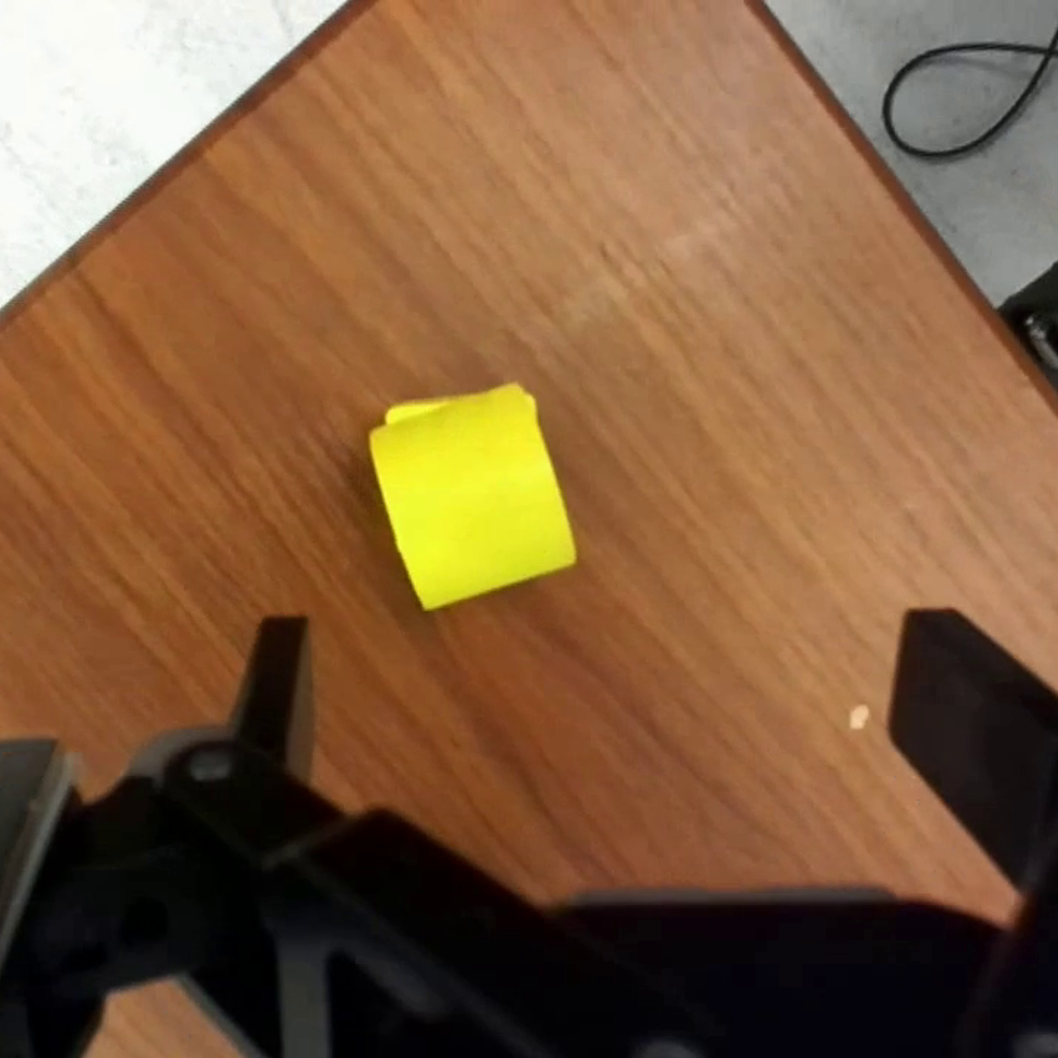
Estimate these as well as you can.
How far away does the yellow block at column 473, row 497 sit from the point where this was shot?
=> Around 18.6 cm
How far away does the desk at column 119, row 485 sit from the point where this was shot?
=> Around 23.8 cm
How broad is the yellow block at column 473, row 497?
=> Around 3.0 cm
